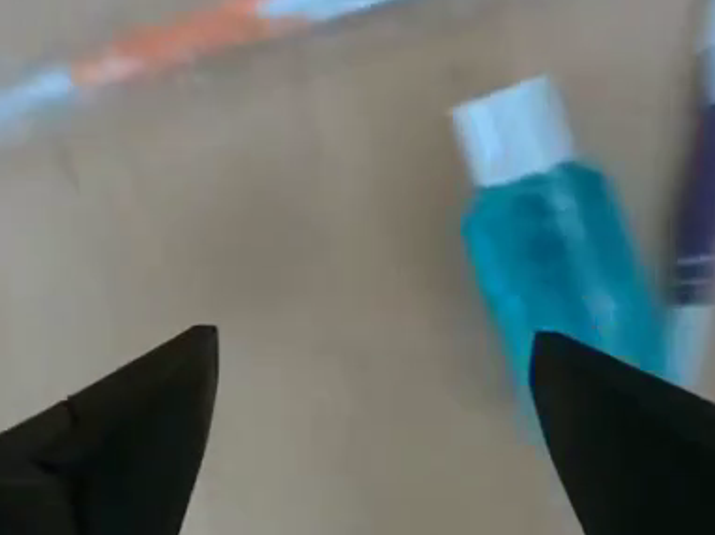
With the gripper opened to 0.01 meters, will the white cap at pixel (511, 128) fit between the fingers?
no
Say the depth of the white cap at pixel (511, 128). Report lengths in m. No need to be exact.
0.15
